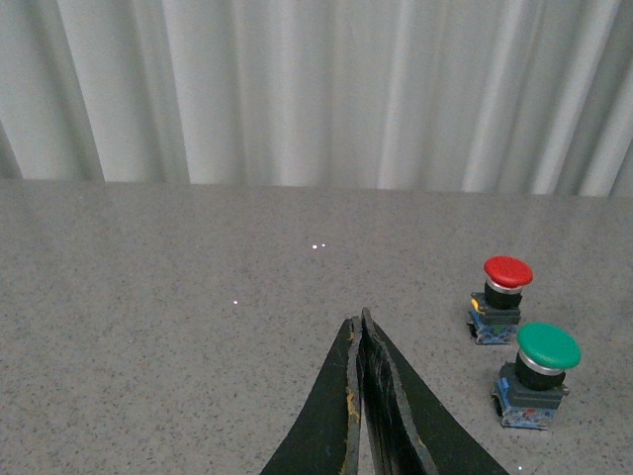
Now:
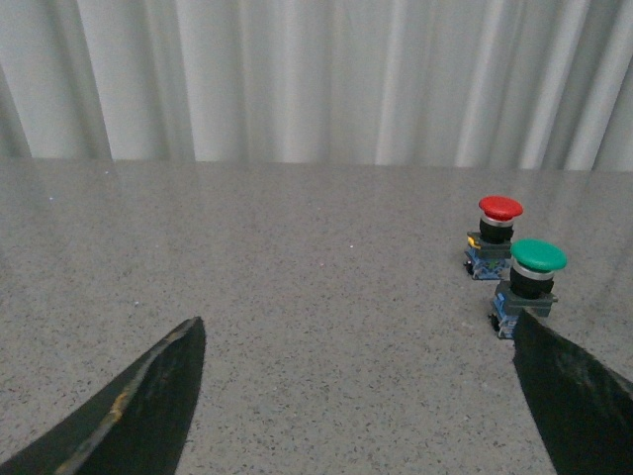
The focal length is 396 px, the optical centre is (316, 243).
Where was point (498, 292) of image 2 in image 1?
[503, 376]
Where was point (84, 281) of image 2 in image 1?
[61, 342]
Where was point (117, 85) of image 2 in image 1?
[107, 107]
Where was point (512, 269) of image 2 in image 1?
[518, 357]
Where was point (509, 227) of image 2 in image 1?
[517, 293]
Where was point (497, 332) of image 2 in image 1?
[500, 419]
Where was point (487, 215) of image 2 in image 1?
[493, 280]
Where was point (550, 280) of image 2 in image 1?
[561, 375]
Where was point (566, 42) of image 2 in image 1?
[584, 62]
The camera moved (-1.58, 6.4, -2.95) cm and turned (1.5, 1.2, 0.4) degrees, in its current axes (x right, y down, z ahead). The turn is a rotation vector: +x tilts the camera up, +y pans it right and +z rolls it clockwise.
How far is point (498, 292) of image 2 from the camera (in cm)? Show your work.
Match in image 1: (503, 376)
Lens distortion: small
Corrected for the turn = (503, 376) rotated by (-1.5, -1.2, -0.4) degrees = (496, 385)
Parallax in y = 385 - 292 = 93 px
Pixels from centre = 385 - 243 = 142 px
Depth = (focal length · move down - pixels from centre · move ahead) / parallax = (396 · 6.4 - 142 · (-2.95)) / 93 = (2534.4 - (-418.9)) / 93 = 2953.3 / 93 = 31.8 cm
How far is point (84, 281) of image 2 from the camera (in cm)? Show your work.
Match in image 1: (61, 342)
Lens distortion: small
Corrected for the turn = (61, 342) rotated by (-1.5, -1.2, -0.4) degrees = (48, 356)
Parallax in y = 356 - 281 = 75 px
Pixels from centre = 356 - 243 = 113 px
Depth = (focal length · move down - pixels from centre · move ahead) / parallax = (396 · 6.4 - 113 · (-2.95)) / 75 = (2534.4 - (-333.35)) / 75 = 2867.75 / 75 = 38.2 cm
